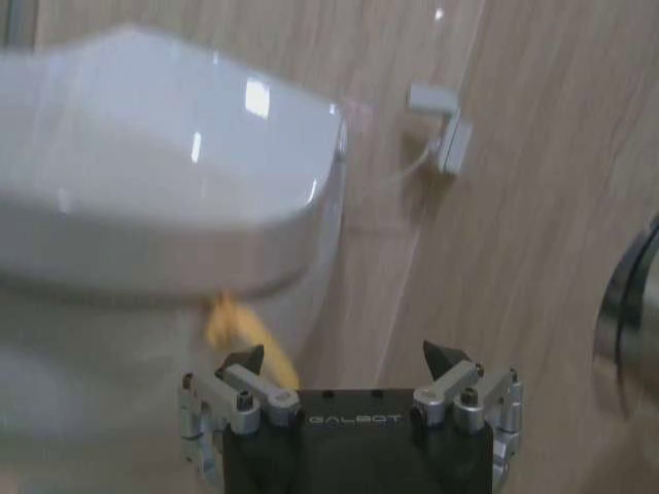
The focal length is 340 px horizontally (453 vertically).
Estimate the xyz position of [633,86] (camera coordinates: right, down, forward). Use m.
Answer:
(0.309, -0.129, 0.336)

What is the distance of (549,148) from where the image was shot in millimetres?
440

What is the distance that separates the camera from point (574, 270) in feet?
1.148

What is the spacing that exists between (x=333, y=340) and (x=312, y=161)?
47.9 cm

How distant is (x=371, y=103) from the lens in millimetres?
822

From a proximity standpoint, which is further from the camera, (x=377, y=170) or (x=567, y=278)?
(x=377, y=170)

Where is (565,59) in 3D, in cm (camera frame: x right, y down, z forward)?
(32.4, -20.5, 45.5)

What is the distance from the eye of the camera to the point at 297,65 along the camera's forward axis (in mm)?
798

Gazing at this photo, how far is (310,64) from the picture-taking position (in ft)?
2.631

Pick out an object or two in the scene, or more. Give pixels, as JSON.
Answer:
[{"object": "lid", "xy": [154, 153]}]

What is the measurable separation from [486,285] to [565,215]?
144 mm

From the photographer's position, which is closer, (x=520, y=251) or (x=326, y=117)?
(x=520, y=251)

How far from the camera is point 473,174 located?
642 mm

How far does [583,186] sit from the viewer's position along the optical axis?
14.45 inches

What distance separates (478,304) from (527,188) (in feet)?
0.475

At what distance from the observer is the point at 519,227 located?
1.511ft

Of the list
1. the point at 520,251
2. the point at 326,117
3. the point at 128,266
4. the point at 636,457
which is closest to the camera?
the point at 128,266

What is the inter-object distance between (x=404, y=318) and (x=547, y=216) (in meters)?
0.416
